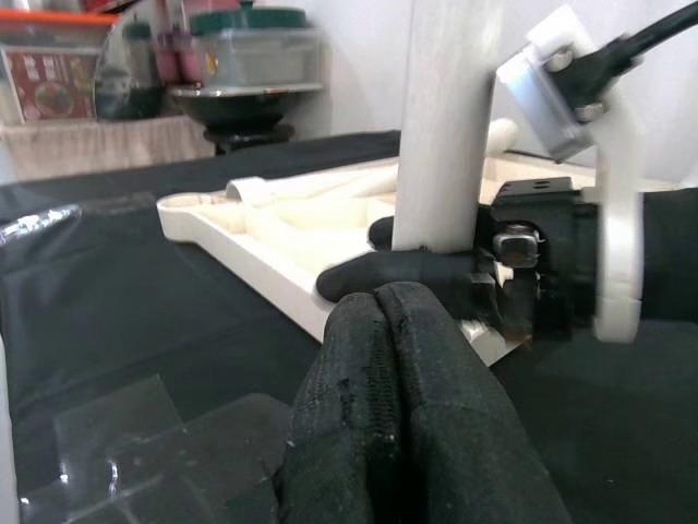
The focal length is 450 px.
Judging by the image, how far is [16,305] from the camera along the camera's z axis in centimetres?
33.8

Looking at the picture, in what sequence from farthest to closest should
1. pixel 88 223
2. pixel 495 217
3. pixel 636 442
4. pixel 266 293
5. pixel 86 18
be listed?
pixel 86 18, pixel 88 223, pixel 266 293, pixel 636 442, pixel 495 217

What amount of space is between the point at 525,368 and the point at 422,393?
232 mm

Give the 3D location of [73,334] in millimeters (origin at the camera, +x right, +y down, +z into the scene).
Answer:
(-193, 51, 303)

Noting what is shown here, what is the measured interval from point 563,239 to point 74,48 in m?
1.23

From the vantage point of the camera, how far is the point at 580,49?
0.13 m

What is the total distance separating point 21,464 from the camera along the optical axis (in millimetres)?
214

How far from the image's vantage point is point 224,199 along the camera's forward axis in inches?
17.66

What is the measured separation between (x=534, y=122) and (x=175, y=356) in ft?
0.81

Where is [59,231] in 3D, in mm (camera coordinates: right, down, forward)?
(-302, -30, 450)

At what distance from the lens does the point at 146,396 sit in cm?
25.1

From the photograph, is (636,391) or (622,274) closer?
(622,274)

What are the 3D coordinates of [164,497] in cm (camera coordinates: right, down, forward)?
(-8.4, 10.6, 19.6)

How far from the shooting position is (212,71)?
1061 millimetres

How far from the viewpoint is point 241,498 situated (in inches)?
7.65

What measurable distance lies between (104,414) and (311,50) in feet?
3.40

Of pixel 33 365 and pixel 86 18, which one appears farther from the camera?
pixel 86 18

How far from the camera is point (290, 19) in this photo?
1016mm

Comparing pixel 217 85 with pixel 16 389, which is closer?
pixel 16 389

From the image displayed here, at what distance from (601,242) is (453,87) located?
0.07m

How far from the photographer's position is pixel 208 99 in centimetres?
100.4

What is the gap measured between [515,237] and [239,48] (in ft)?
3.26

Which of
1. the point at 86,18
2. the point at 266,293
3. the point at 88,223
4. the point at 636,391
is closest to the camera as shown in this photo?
the point at 636,391
